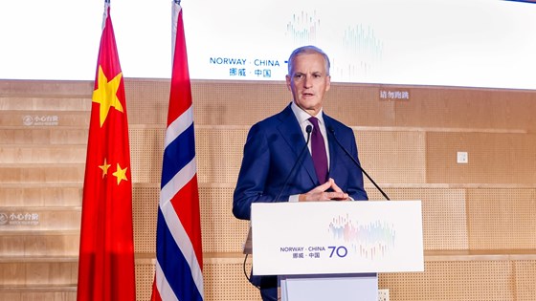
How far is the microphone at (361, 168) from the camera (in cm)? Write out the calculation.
Edges: (327, 127), (387, 200)
Physical size parallel to the image plane: about 31.9 cm
Size in the image = sqrt((387 - 327)^2 + (200 - 127)^2) = 94 px
Focal length: about 700 px
Depth = focal length * physical size / size in the image = 700 * 31.9 / 94 = 237.6 cm
